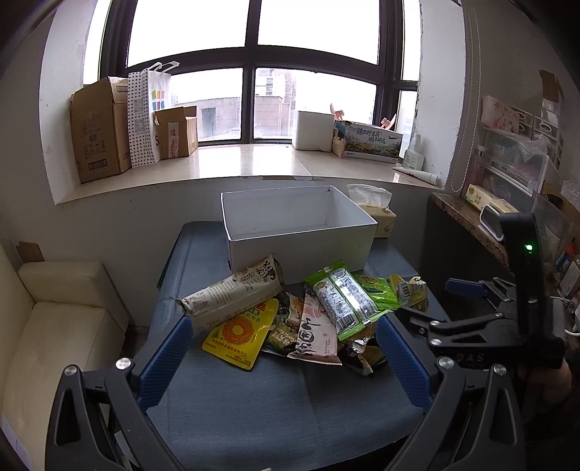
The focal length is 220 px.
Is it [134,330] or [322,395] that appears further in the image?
[134,330]

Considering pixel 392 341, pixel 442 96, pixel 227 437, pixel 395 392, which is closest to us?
pixel 392 341

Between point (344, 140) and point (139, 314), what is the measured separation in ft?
3.798

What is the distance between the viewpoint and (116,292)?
2.349ft

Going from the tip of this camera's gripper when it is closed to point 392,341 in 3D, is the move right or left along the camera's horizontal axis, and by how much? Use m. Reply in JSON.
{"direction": "right", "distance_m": 0.053}

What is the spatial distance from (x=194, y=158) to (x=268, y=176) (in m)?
0.381

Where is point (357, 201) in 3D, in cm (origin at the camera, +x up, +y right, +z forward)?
(13.3, 19.2, 56.9)

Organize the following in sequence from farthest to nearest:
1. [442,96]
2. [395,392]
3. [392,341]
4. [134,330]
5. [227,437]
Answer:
[134,330]
[442,96]
[395,392]
[227,437]
[392,341]

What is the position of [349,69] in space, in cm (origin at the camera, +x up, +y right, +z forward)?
(92.1, 32.4, 81.7)

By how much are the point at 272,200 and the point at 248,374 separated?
0.396 meters

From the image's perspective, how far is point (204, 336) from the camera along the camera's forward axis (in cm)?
32.6

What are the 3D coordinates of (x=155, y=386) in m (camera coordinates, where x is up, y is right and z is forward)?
(-0.056, -0.054, 0.068)

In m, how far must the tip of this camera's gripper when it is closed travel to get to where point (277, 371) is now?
0.213

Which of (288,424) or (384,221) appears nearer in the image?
(288,424)

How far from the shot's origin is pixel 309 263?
418 millimetres

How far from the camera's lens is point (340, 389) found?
269mm

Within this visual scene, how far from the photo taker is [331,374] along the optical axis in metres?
0.290

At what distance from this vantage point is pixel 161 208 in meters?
0.572

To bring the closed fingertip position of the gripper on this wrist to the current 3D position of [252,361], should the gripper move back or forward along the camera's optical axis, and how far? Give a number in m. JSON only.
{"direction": "forward", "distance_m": 0.164}

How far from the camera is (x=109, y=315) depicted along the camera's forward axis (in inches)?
25.05

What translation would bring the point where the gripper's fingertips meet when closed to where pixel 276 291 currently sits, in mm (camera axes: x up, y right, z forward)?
(-34, -17, 240)

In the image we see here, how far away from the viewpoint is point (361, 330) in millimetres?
279

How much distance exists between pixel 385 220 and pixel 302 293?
324 millimetres

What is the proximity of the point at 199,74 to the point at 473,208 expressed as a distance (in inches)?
52.73

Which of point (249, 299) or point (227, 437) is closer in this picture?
point (227, 437)

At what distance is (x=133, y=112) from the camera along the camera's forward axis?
0.563 m

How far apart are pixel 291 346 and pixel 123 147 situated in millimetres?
872
